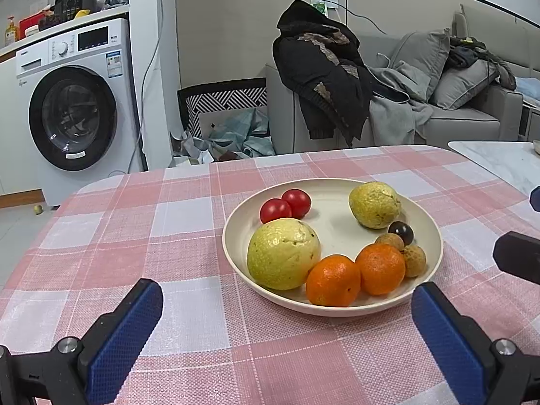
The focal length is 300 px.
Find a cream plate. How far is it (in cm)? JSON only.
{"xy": [341, 235], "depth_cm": 32.7}
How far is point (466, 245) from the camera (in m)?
0.288
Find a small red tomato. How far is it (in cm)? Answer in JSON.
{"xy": [274, 209], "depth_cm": 33.3}
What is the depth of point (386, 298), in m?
0.235
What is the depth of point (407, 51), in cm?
162.3
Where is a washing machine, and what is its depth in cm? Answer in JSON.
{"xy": [77, 91], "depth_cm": 113.4}
